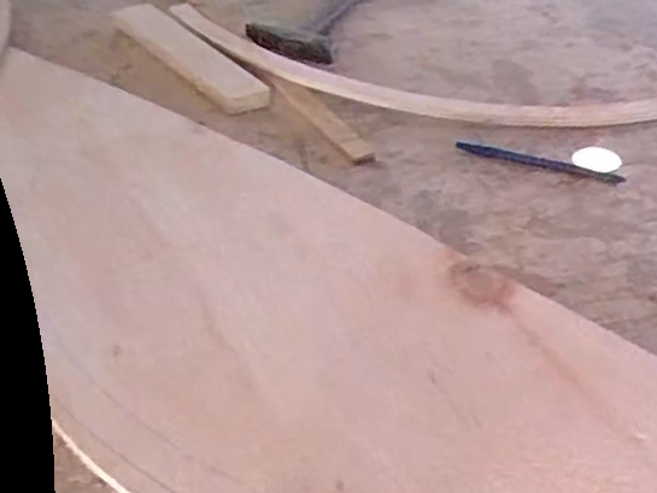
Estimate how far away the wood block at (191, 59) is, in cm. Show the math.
Opposite edges: (120, 9), (261, 108)
Real size ≈ 17.3 cm
Apparent size = √((261 − 120)² + (108 − 9)²) = 172 px
Focal length ≈ 800 px
Depth = focal length × real size / apparent size = 800 × 17.3 / 172 = 80.5 cm
